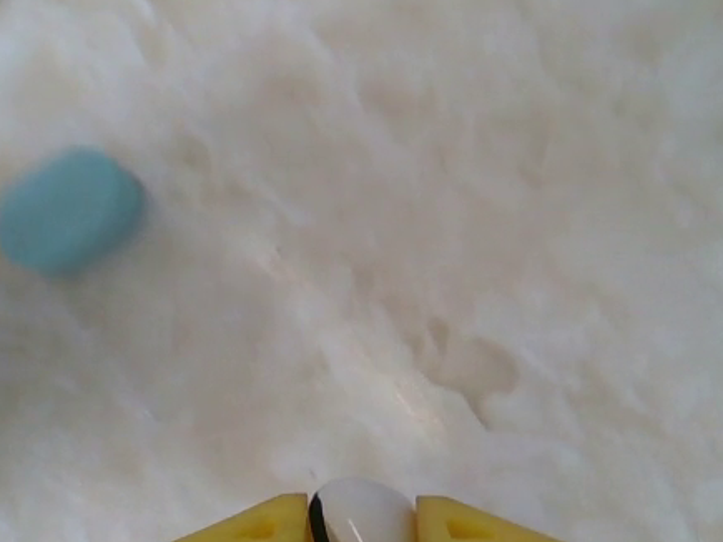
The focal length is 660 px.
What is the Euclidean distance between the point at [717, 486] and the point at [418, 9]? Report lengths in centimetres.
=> 21.9cm
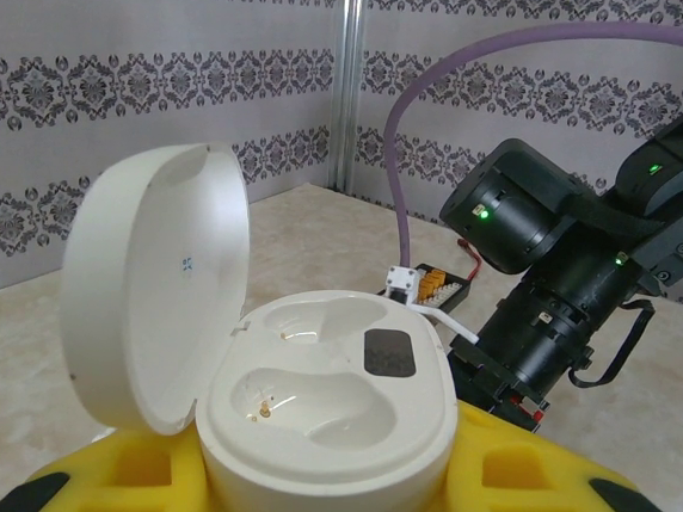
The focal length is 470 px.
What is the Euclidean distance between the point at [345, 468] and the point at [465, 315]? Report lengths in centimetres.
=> 49.4cm
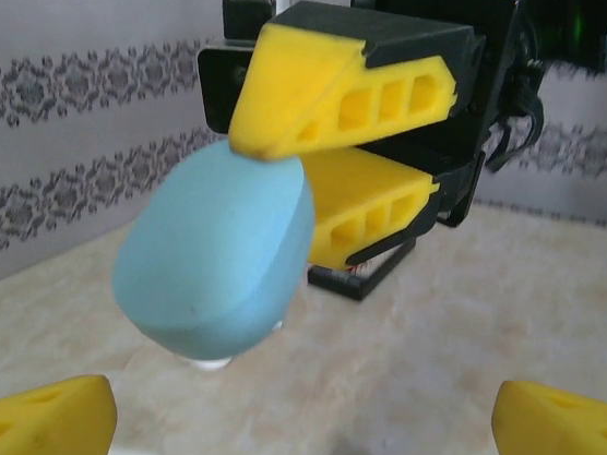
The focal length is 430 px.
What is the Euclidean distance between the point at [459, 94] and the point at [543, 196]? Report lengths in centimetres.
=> 63.0cm
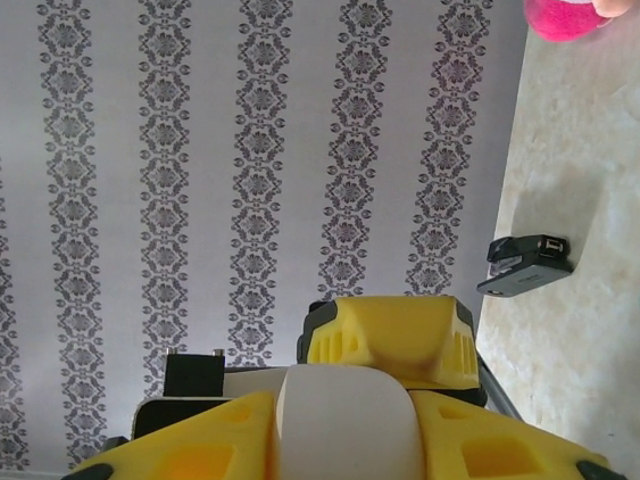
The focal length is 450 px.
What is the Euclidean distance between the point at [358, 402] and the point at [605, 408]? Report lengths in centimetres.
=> 35.5cm
